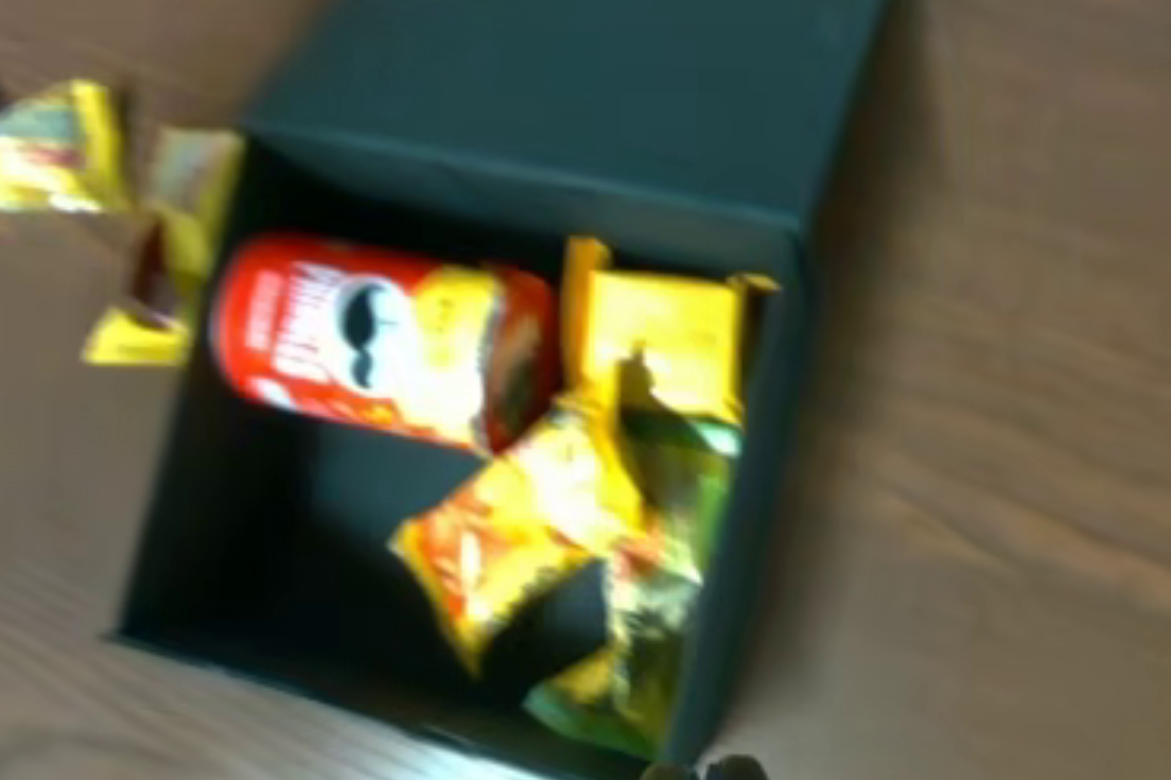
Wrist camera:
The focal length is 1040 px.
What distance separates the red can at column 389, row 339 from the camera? The red can at column 389, row 339 appears at a camera distance of 34.3 cm.
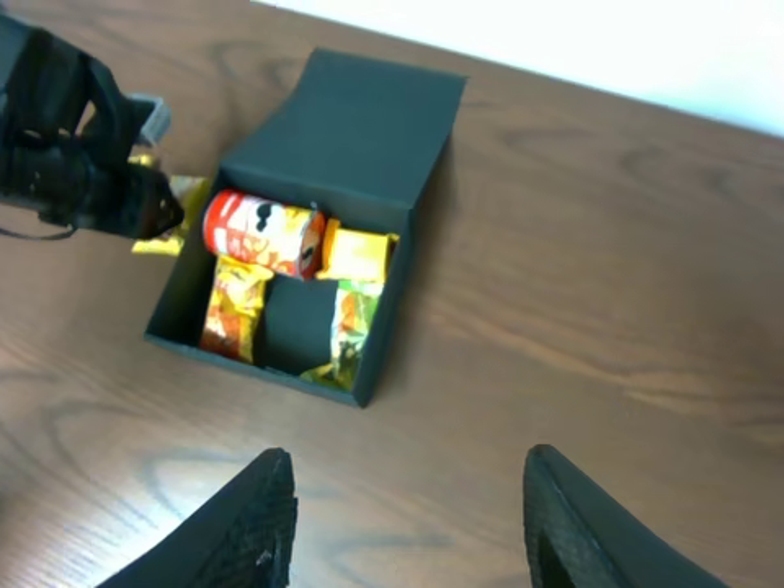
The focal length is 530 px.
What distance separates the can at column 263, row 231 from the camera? The can at column 263, row 231 appears at a camera distance of 50.0 cm.
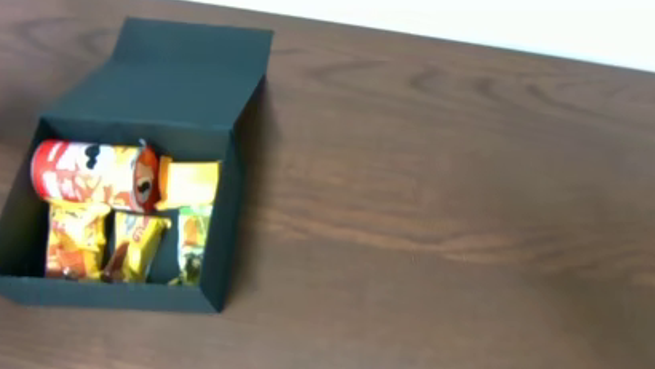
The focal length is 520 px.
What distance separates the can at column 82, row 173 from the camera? The can at column 82, row 173 appears at a camera distance of 51.7 cm.
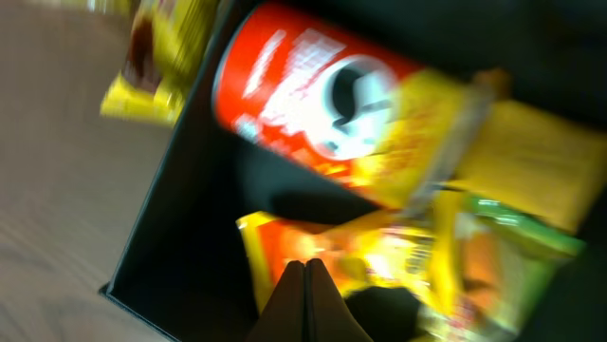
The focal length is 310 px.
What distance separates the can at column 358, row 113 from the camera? The can at column 358, row 113 appears at a camera distance of 11.7 cm.
